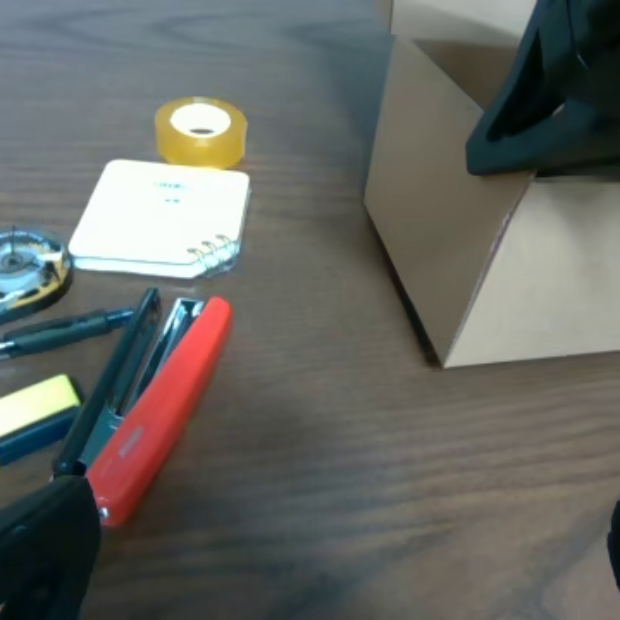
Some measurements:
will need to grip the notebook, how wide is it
8.0 cm
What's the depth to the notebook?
28.8 cm
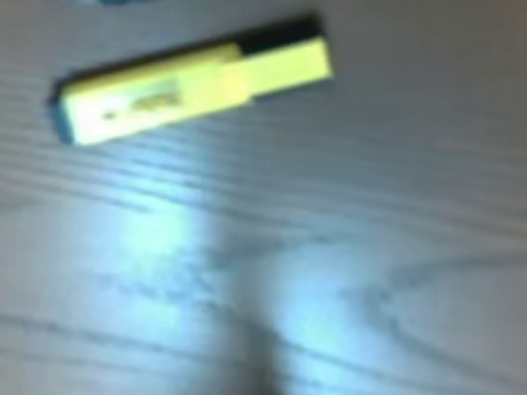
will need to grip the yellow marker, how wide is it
2.6 cm
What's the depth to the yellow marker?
29.7 cm
